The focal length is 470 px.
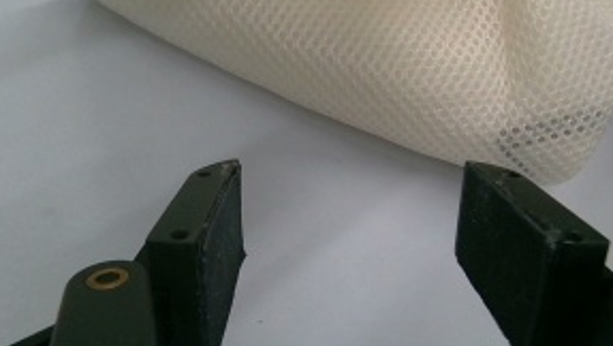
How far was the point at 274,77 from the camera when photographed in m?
0.19

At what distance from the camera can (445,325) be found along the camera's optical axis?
0.607 feet

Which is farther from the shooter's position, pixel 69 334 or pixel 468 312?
pixel 468 312

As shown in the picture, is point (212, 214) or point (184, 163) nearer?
point (212, 214)

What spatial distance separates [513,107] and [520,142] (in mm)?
14

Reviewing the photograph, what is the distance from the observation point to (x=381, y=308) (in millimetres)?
180

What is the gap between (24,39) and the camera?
0.18 m

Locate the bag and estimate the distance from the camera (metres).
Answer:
(366, 30), 0.170 metres

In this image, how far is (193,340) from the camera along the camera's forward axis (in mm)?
77

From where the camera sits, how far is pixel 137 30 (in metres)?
0.20

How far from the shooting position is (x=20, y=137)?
0.17m

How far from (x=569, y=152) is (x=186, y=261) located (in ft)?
0.55

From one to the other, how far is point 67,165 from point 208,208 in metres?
0.11

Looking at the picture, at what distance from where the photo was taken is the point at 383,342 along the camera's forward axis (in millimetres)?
174

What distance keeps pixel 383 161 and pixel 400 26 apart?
63mm

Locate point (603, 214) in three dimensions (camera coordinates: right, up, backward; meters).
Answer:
(0.155, -0.022, -0.240)

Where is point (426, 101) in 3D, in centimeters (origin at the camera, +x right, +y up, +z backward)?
(4.6, 2.7, -17.8)
